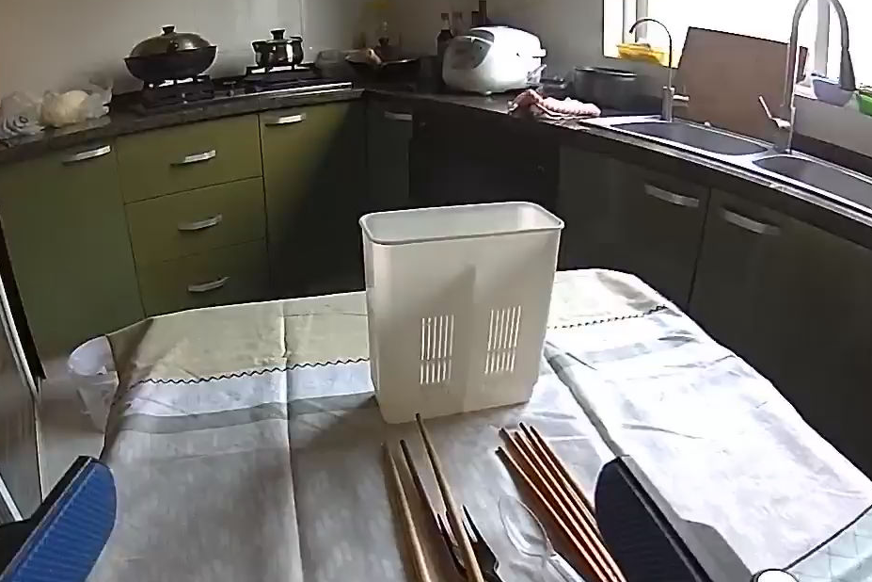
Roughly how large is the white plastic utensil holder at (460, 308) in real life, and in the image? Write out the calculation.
Actual size ≈ 16.7 cm
Edge pixels: (460, 205), (474, 412)
Size in pixels = √((474 - 460)² + (412 - 205)²) = 207 px
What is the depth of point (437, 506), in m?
0.377
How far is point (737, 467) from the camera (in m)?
0.371
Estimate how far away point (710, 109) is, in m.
1.294
